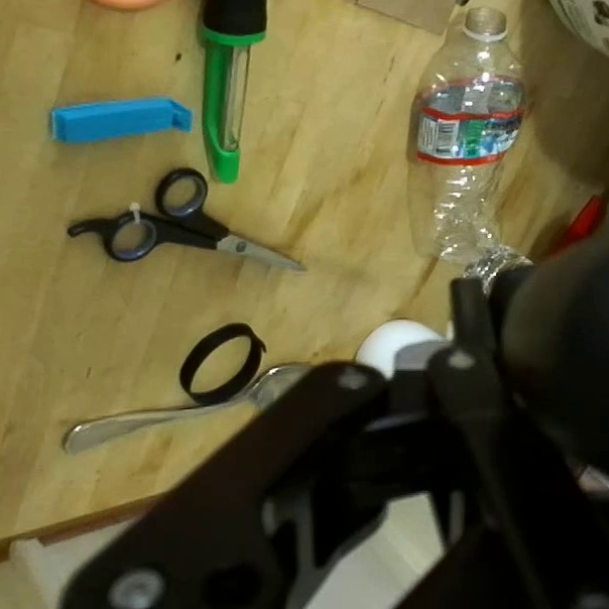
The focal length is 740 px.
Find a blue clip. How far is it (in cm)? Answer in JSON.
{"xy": [99, 121], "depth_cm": 33.3}
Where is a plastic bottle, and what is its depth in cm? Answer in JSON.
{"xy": [467, 111], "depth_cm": 47.2}
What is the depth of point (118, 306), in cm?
40.9
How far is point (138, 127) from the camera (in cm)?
34.9
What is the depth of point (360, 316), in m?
0.580
